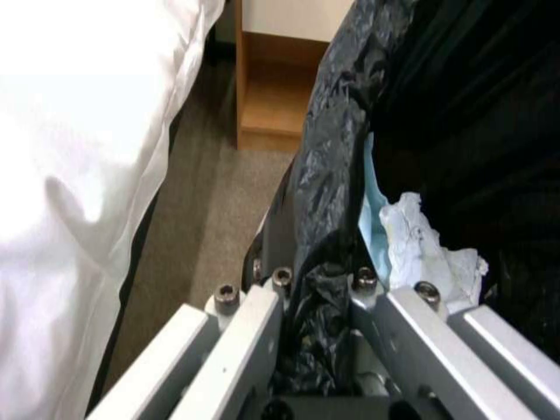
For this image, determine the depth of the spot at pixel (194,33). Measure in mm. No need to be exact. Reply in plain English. Roughly 358 millimetres.
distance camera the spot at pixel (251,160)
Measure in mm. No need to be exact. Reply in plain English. Roughly 823 millimetres.
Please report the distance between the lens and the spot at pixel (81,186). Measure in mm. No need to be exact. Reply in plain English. About 161 millimetres.
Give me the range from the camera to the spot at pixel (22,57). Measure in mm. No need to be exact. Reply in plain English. 137 millimetres from the camera.
